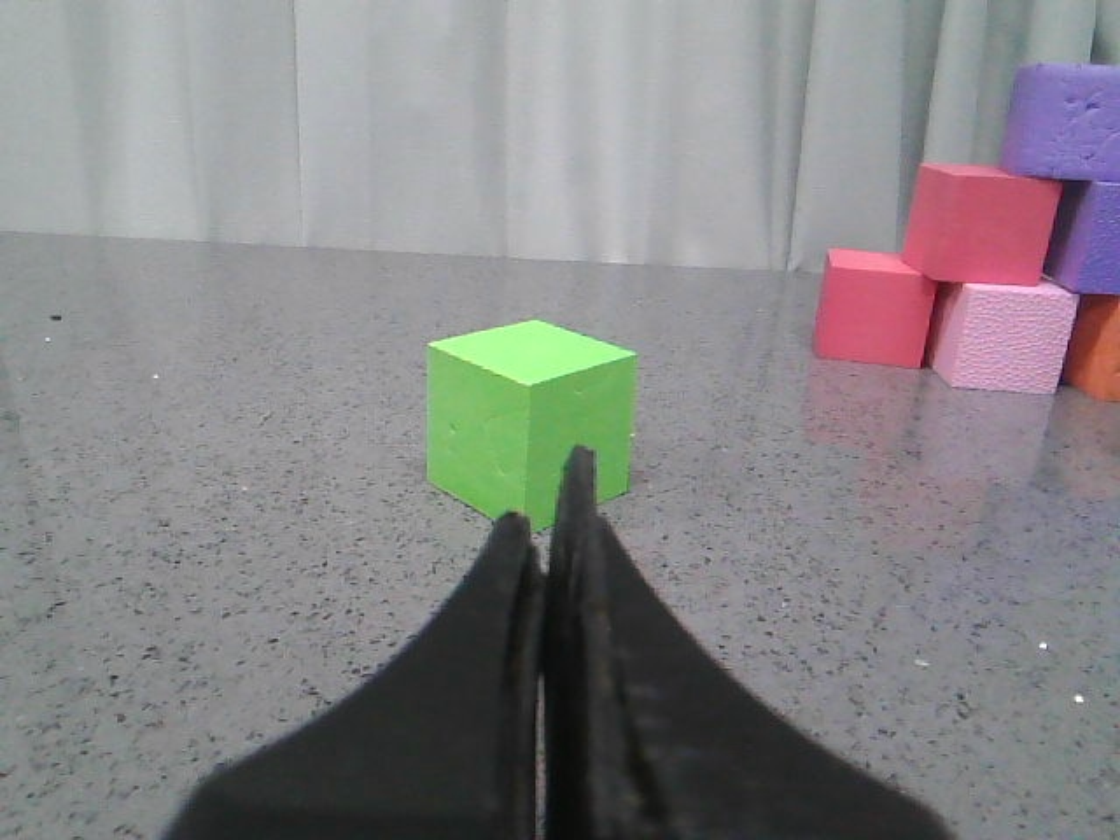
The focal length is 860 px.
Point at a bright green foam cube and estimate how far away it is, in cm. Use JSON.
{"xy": [527, 422], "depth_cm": 30.6}
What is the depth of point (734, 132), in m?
0.76
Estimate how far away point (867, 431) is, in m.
0.44
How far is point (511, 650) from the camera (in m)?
0.09
